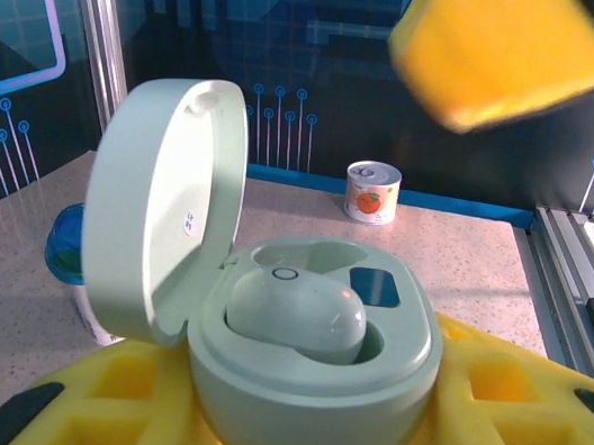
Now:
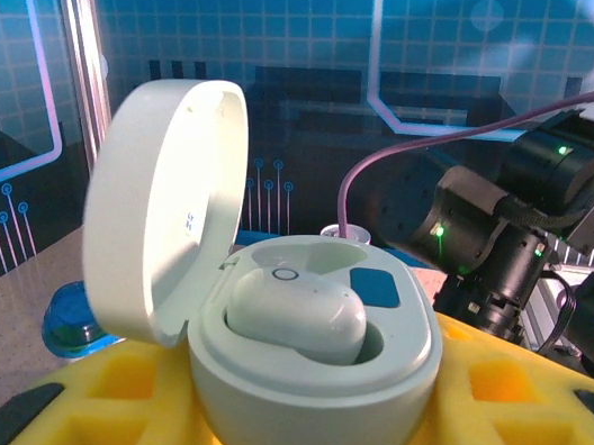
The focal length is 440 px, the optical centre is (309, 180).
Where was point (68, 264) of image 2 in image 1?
[72, 191]
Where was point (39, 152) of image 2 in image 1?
[41, 66]
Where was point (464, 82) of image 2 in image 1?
hidden
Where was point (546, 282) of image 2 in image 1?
[586, 235]
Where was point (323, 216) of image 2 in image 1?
[348, 152]
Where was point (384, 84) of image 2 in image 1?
hidden
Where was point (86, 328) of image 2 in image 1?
hidden
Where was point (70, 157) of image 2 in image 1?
[74, 76]
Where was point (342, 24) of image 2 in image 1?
out of view
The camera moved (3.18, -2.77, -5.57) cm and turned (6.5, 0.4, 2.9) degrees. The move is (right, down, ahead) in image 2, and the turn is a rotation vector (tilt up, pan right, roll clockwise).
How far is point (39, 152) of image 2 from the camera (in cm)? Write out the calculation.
Match in image 1: (41, 66)
Lens distortion: small
Without the rotation = (41, 66) rotated by (-6.5, -0.4, -2.9) degrees = (38, 131)
Shift in y = 131 - 152 = -21 px
Pixels from centre = 131 - 180 = -49 px
Depth = (focal length · move down - pixels from centre · move ahead) / shift = (440 · (-2.77) - (-49) · (-5.57)) / (-21) = (-1218.8 - 272.93) / (-21) = -1491.73 / (-21) = 71.0 cm
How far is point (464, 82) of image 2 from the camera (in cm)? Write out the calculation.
Match in image 1: hidden, so can't triangulate
Estimated depth ≈ 64.5 cm
